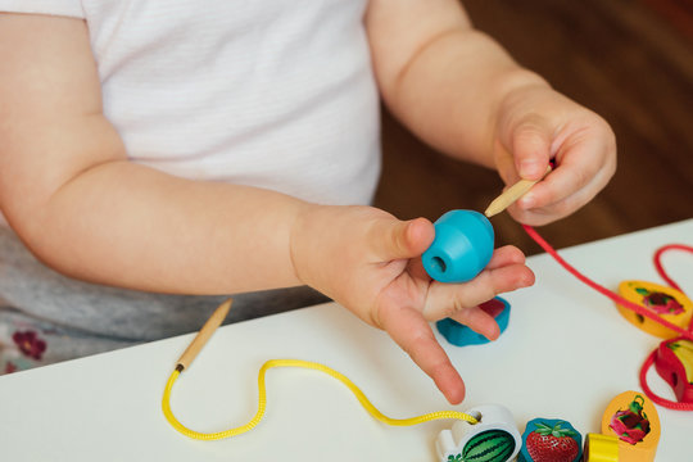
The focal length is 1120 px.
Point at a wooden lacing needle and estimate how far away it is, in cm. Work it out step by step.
Location: (204, 335)
Endpoints: (179, 371), (231, 299)
Apparent size = sqrt((231 - 179)^2 + (371 - 299)^2) = 89 px
Actual size: about 3.4 cm
Depth = focal length * actual size / apparent size = 1120 * 3.4 / 89 = 42.8 cm
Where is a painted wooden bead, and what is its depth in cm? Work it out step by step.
Location: (657, 306)
Endpoints: (619, 291), (689, 320)
Apparent size = sqrt((689 - 619)^2 + (320 - 291)^2) = 76 px
Actual size: about 3.0 cm
Depth = focal length * actual size / apparent size = 1120 * 3.0 / 76 = 44.2 cm
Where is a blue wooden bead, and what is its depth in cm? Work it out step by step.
Location: (460, 247)
Endpoints: (436, 280), (481, 214)
Apparent size = sqrt((481 - 436)^2 + (280 - 214)^2) = 80 px
Actual size: about 2.7 cm
Depth = focal length * actual size / apparent size = 1120 * 2.7 / 80 = 37.8 cm
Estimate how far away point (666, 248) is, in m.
0.469
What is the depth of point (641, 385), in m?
0.415
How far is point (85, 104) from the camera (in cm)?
47.5
